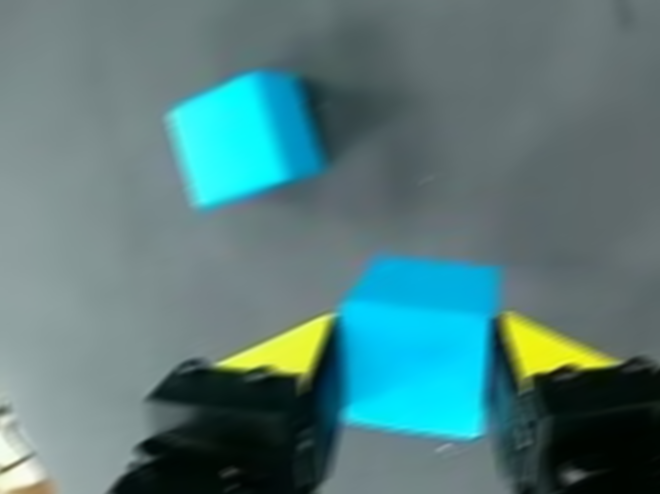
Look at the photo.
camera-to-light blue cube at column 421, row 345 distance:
0.101 metres
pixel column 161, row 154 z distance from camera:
0.183 metres
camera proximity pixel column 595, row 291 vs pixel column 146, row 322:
Pixel column 595, row 291
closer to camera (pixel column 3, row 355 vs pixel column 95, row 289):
Pixel column 95, row 289
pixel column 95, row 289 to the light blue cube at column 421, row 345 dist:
0.156 metres
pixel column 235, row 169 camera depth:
0.141 metres
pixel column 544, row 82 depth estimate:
0.137 metres
